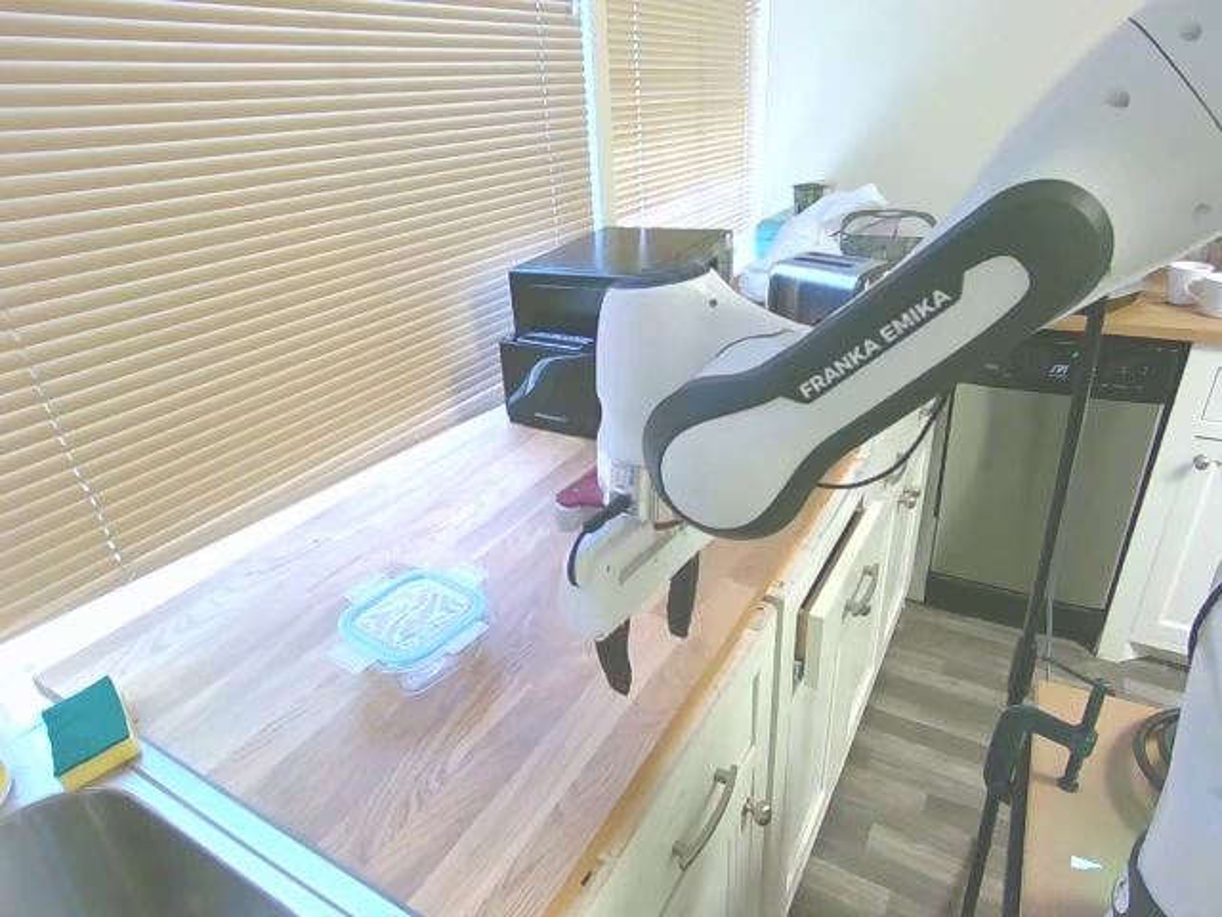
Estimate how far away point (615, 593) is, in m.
0.55
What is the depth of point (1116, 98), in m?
0.33
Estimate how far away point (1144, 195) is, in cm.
32.7
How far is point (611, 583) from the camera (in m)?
0.54
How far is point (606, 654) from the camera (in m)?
0.62
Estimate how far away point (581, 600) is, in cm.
54.1
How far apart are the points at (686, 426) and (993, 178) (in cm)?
18.7
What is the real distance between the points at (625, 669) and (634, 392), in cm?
24.2
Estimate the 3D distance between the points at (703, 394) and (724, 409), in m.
0.02
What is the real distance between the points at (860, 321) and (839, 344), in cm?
1.4
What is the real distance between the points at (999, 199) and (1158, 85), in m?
0.07
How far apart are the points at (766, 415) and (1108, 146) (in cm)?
18.7
